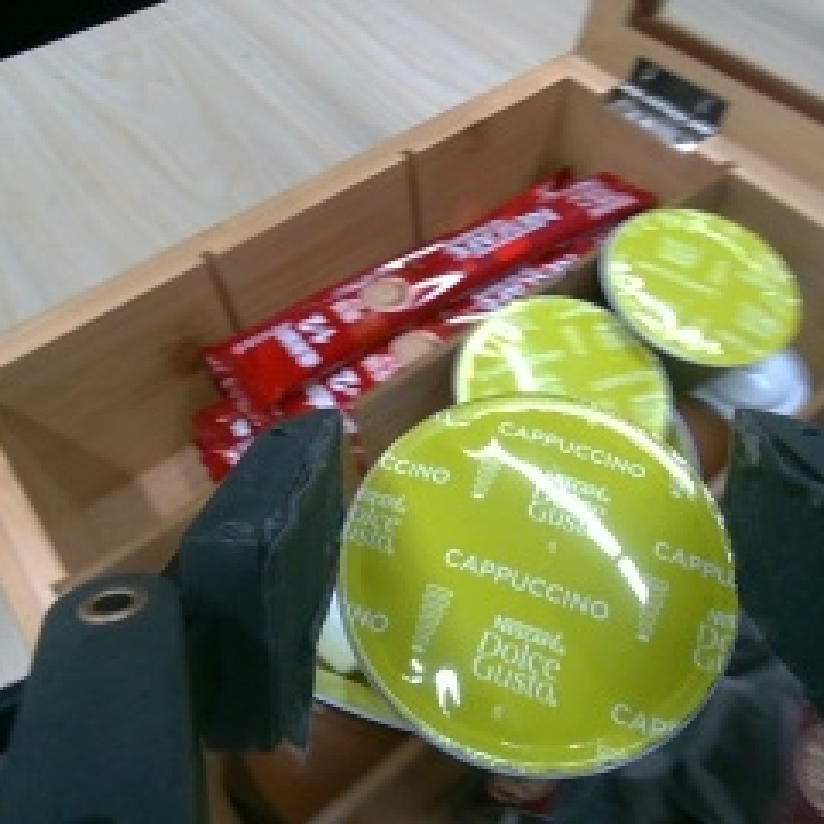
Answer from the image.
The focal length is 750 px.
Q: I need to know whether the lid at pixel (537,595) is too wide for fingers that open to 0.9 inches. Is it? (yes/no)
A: Yes.
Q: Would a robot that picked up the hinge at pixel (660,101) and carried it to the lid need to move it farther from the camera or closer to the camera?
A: Closer.
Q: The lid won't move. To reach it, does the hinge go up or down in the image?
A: Down.
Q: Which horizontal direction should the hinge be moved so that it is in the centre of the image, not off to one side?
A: Left.
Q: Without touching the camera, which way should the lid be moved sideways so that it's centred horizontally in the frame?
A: Left.
